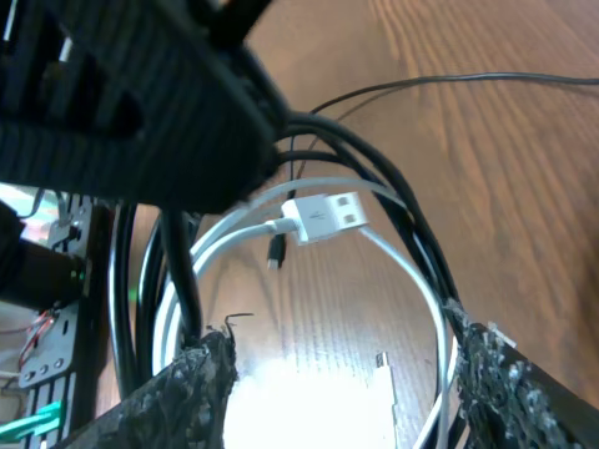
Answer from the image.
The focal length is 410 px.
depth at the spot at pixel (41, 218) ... 50.1 centimeters
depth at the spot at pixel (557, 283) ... 25.0 centimeters
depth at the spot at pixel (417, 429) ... 25.4 centimeters
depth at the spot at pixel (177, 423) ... 7.3 centimeters
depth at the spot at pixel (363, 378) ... 28.5 centimeters
